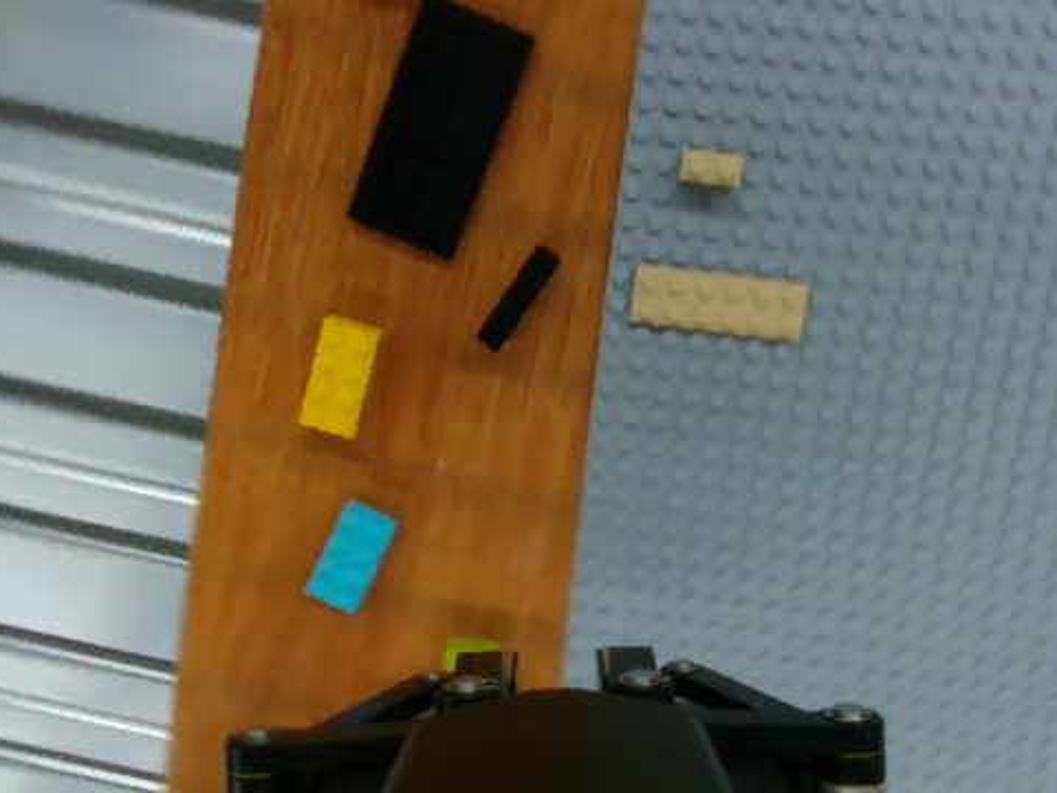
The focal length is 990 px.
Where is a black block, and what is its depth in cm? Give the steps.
Pixel: (467, 53)
Edge pixels: (386, 107), (492, 147)
Span in pixels = sqrt((492 - 386)**2 + (147 - 107)**2) = 113 px
Actual span ~ 3.1 cm
Distance from the camera = focal length * actual span / span in pixels = 990 * 3.1 / 113 = 27.2 cm
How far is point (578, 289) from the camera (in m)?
0.287
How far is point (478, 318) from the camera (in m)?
0.290
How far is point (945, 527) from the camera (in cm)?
29.4
